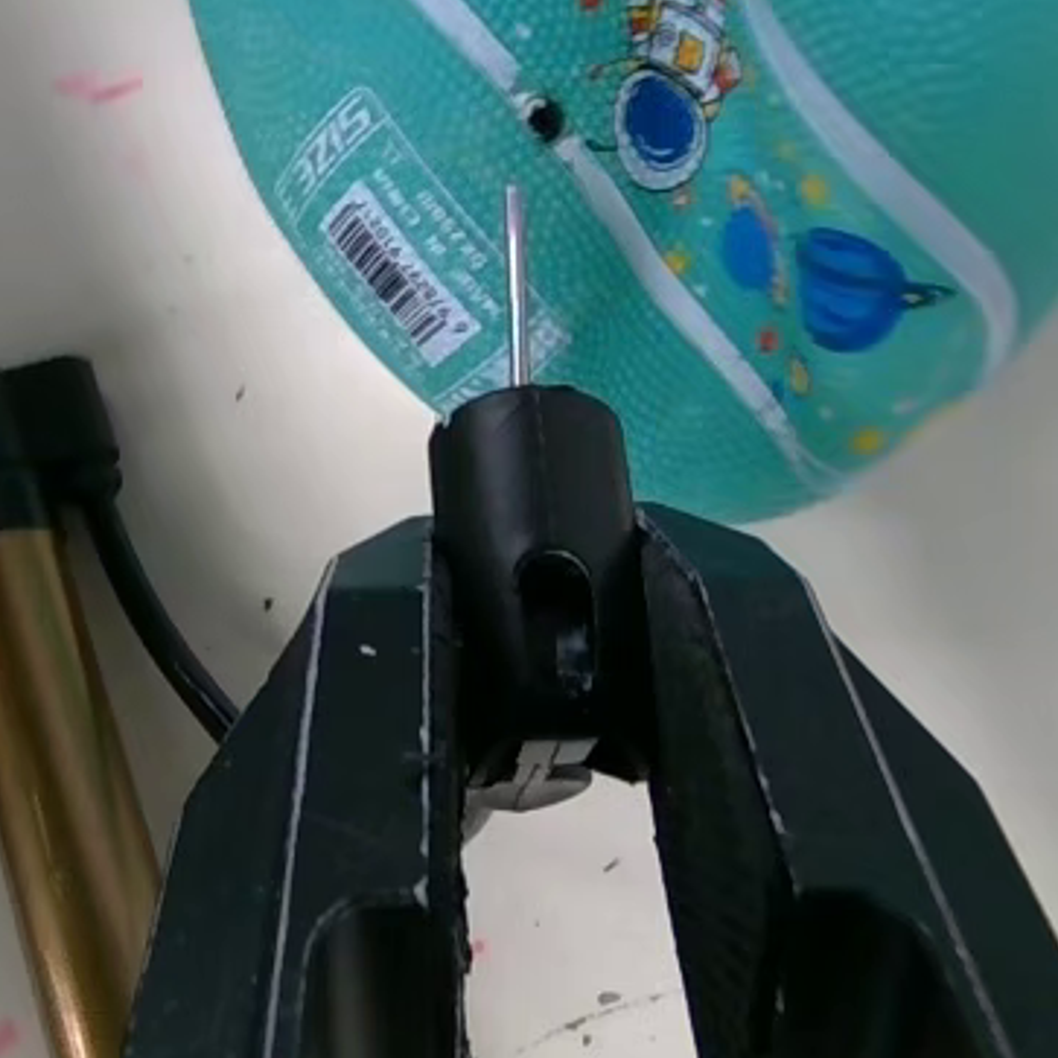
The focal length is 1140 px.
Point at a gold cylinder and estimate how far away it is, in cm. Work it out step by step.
Position in the image: (51, 753)
Edge pixels: (5, 862), (144, 828)
Apparent span = sqrt((144 - 5)^2 + (862 - 828)^2) = 143 px
Physical span: about 2.6 cm
Distance = focal length * physical span / apparent span = 1140 * 2.6 / 143 = 20.7 cm
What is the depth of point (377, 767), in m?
0.067
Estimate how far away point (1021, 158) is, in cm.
14.5
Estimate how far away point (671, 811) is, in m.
0.082
